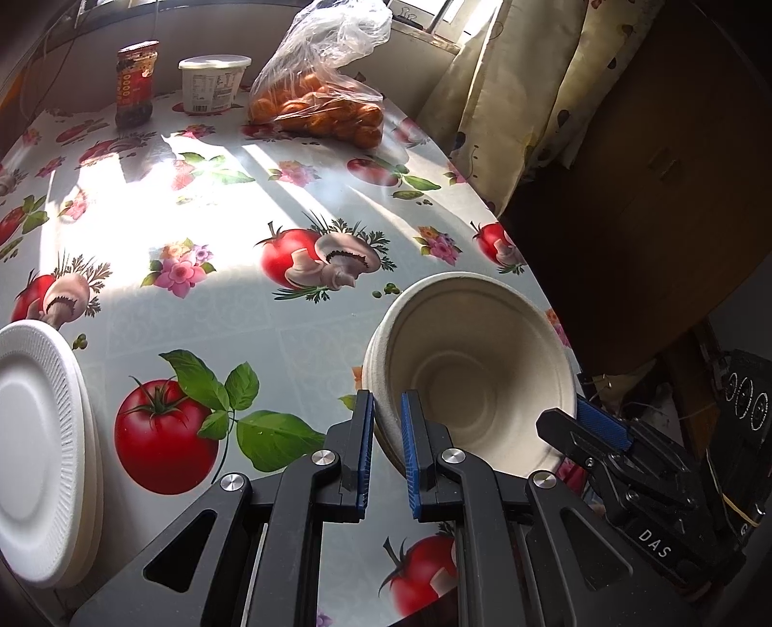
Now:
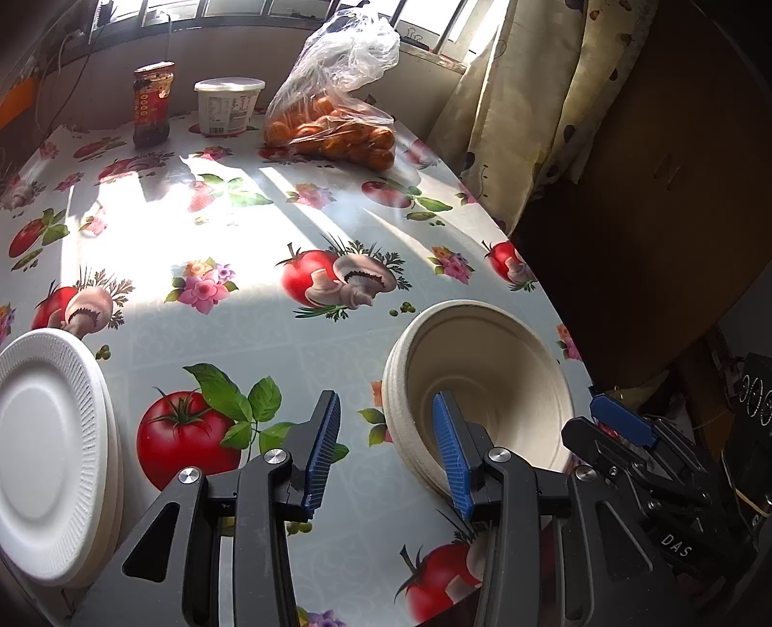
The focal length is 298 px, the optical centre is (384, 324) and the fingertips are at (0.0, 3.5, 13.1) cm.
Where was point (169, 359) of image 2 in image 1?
[146, 345]
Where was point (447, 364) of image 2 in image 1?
[438, 341]
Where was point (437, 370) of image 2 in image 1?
[427, 348]
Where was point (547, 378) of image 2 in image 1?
[547, 353]
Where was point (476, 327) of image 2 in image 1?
[470, 300]
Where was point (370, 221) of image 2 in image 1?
[355, 199]
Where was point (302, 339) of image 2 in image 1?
[282, 323]
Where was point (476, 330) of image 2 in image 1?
[471, 303]
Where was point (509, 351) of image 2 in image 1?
[507, 325]
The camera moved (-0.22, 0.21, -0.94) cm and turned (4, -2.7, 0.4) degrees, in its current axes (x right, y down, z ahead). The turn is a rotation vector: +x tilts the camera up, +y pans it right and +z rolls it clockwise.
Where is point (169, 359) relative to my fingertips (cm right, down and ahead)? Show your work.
Match in image 1: (146, 345)
Lens distortion: too large to triangulate
Depth by eye: about 15.7 cm
Right of the camera: about -14.1 cm
Down from the camera: about 2.3 cm
From the fingertips = (right, down, depth) - fingertips = (-14.1, 2.3, 15.7) - (0.0, 3.5, 13.1) = (-14.1, -1.2, 2.6) cm
If I closed now, would that point be between the fingertips? no
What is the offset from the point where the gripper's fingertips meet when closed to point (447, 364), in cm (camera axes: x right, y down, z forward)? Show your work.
Match in image 1: (438, 341)
Lens distortion: small
With the camera's turn undone = (438, 341) rotated by (-4, 2.7, -0.4) degrees = (453, 362)
Disparity in x = 453 - 447 = 6 px, too small to triangulate
Depth by eye: about 19.6 cm
Right of the camera: about 4.3 cm
Down from the camera: about 2.7 cm
From the fingertips = (right, down, depth) - fingertips = (4.3, 2.7, 19.6) - (0.0, 3.5, 13.1) = (4.3, -0.8, 6.5) cm
If I closed now, would that point be between the fingertips? no
